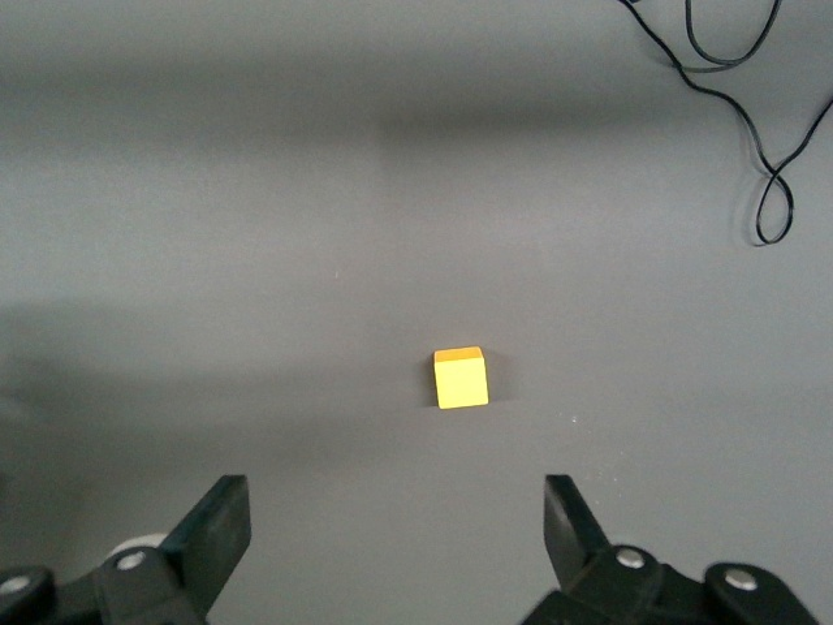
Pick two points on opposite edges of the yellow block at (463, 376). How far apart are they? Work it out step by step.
True span: about 5.0 cm
Edge pixels: (437, 380), (486, 374)
Span in the image = sqrt((486 - 437)^2 + (380 - 374)^2) = 49 px
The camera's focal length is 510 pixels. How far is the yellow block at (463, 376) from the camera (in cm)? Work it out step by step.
Distance from the camera = focal length * true span / span in the image = 510 * 5.0 / 49 = 52.0 cm
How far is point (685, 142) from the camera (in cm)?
51.7
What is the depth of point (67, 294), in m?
0.55
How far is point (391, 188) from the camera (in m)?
0.53
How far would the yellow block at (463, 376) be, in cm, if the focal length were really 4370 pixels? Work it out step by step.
Distance from the camera = focal length * true span / span in the image = 4370 * 5.0 / 49 = 445.9 cm
